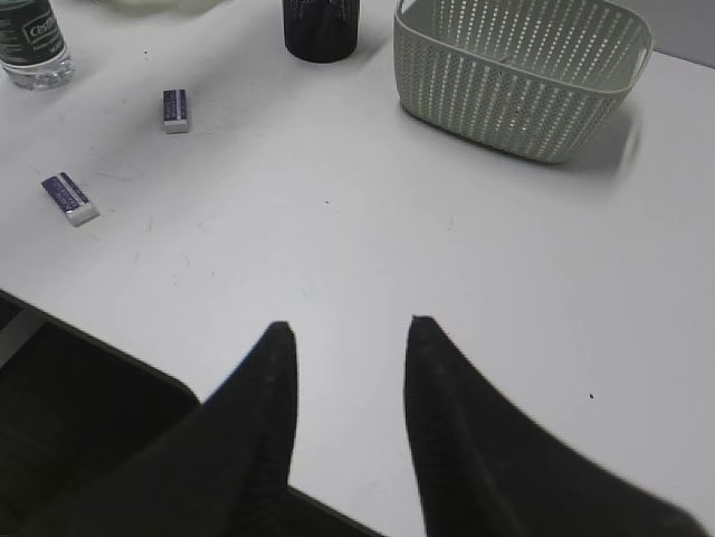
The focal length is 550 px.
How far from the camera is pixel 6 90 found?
1.649ft

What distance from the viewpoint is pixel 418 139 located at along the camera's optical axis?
1.624 ft

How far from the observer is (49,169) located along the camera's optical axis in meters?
0.447

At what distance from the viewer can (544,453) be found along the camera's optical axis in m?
0.072

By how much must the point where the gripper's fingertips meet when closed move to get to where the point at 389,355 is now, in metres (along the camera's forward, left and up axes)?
(0.240, -0.020, -0.045)

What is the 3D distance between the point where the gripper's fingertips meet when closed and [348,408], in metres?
0.229

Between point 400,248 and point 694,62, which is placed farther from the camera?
point 694,62

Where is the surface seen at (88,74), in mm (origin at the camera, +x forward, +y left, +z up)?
(523, 257, 165)

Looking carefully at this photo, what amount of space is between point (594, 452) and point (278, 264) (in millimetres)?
239

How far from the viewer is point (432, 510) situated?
0.096m

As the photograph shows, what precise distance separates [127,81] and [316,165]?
20.9 cm

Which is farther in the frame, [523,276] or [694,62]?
[694,62]

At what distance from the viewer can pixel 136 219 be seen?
421 mm

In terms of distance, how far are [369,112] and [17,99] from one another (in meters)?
0.317

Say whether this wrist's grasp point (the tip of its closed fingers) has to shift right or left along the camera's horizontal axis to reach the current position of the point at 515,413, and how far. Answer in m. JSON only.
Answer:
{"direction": "right", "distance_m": 0.025}

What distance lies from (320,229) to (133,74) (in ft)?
0.857

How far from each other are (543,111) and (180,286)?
0.305 metres

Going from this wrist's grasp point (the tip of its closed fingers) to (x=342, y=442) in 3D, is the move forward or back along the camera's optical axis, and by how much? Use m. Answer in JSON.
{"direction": "forward", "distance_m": 0.205}

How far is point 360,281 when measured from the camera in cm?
39.6

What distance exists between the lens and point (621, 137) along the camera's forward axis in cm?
51.1

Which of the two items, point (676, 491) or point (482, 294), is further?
point (482, 294)

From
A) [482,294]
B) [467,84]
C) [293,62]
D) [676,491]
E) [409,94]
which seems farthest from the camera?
[293,62]

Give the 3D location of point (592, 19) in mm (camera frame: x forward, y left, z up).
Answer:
(502, -211, 207)

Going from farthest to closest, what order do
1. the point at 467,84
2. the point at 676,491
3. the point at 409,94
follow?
the point at 409,94, the point at 467,84, the point at 676,491

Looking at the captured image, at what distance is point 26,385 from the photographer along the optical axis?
1.001 metres

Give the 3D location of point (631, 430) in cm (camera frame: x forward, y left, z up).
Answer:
(33.9, -16.7, -11.1)

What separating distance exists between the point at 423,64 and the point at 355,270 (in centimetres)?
18.4
